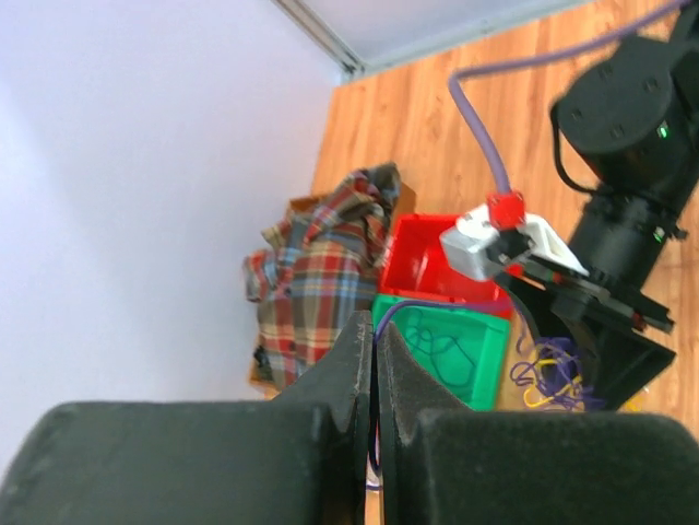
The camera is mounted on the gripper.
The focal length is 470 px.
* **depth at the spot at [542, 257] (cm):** 28.2
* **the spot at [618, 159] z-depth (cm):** 24.4
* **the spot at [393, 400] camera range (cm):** 8.1
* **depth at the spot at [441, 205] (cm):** 73.9
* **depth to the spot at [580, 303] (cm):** 26.7
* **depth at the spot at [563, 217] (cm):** 60.4
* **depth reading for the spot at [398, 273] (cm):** 68.2
